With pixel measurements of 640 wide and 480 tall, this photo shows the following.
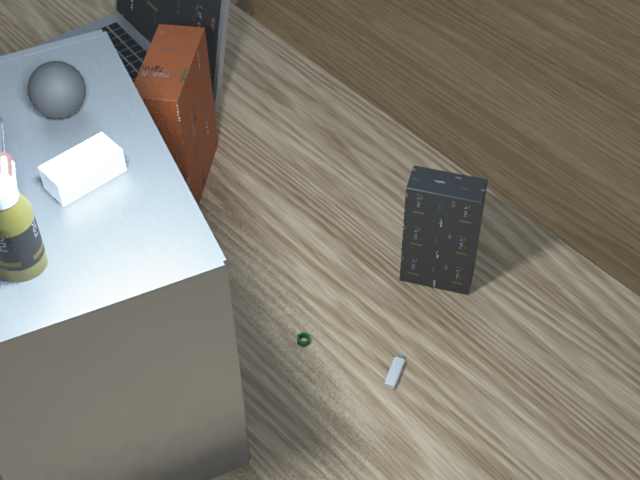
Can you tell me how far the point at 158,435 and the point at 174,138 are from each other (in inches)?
16.75

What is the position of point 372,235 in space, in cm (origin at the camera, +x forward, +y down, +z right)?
(137.5, -0.6, 7.1)

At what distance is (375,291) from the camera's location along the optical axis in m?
1.309

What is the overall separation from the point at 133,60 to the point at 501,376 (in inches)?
31.33

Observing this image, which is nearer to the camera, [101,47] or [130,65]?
[101,47]

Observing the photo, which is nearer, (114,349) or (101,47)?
(114,349)

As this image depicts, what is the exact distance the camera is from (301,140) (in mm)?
1506

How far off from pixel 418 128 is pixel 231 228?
1.453 meters

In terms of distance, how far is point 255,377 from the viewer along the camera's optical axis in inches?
48.09

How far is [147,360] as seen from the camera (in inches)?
36.80

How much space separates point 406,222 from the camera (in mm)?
1237

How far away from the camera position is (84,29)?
1.679 meters

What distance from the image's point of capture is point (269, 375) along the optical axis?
4.013ft

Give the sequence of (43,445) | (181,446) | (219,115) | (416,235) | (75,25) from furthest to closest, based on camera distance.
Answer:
1. (75,25)
2. (219,115)
3. (416,235)
4. (181,446)
5. (43,445)

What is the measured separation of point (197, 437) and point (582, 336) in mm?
503

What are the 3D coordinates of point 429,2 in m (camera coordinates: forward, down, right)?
(3.153, -0.740, 0.341)

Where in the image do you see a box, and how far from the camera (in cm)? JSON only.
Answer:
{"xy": [181, 100], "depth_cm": 126.7}

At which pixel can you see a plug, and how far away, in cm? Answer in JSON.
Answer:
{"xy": [395, 371], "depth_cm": 121.5}

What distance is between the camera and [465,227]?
1213mm
